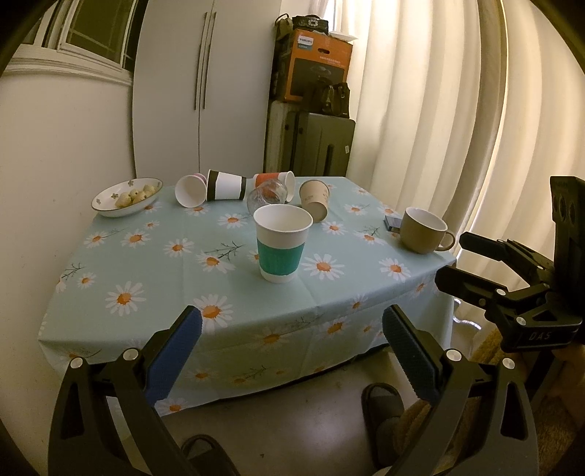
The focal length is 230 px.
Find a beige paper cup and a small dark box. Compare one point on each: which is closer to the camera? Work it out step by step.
Beige paper cup: pixel (315, 200), depth ≈ 44.6 cm
Small dark box: pixel (393, 222), depth ≈ 49.9 cm
Depths: 44.6 < 49.9
Answer: beige paper cup
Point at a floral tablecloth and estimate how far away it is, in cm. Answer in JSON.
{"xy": [153, 256], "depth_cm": 32.4}
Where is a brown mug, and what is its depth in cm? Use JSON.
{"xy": [420, 230], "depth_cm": 38.6}
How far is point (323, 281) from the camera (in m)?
0.33
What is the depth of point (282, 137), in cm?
141.9
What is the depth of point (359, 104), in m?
1.16
